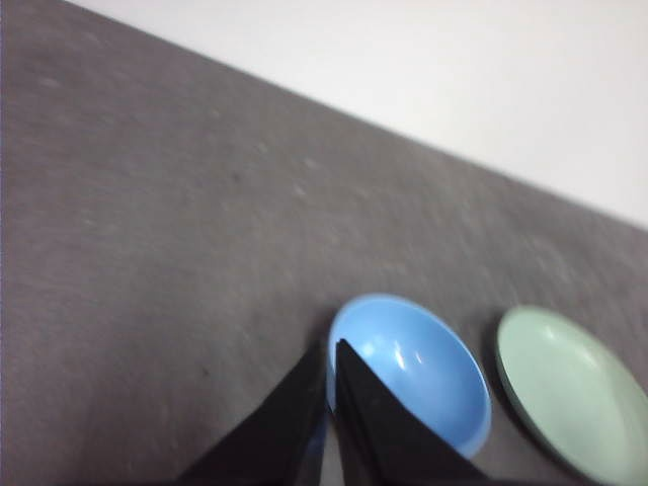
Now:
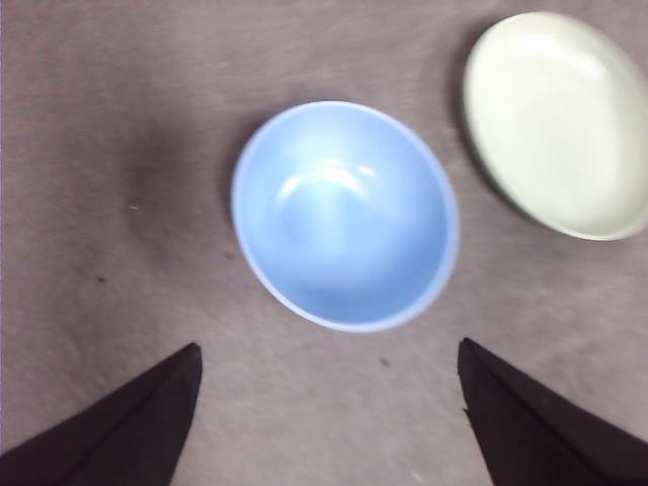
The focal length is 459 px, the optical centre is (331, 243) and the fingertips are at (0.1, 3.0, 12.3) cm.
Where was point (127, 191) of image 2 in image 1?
[247, 327]
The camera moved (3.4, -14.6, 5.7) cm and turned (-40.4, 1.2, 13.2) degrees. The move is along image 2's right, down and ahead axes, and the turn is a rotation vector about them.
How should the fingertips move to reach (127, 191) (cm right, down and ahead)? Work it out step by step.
Same point in image 1: (247, 327)
Lens distortion: small
Without the rotation = (247, 327) rotated by (40.4, -1.2, -13.2) degrees = (208, 3)
Disparity in y = 3 − 191 = -188 px
Pixels from centre = 3 − 243 = -240 px
Depth = (focal length × move down − pixels from centre × move ahead) / disparity = (459 × (-14.6) − (-240) × 5.7) / (-188) = (-6701.4 − (-1368)) / (-188) = -5333.4 / (-188) = 28.4 cm
Right of the camera = (x − centre x) × depth / focal length = (127 − 331) × 28.4 / 459 = -12.6 cm
Down from the camera = (y − centre y) × depth / focal length = (191 − 243) × 28.4 / 459 = -3.2 cm
Offset = (right, down, depth) − fingertips = (-12.6, -3.2, 28.4) − (0.1, 3.0, 12.3) = (-12.7, -6.2, 16.1) cm
Between the fingers? no
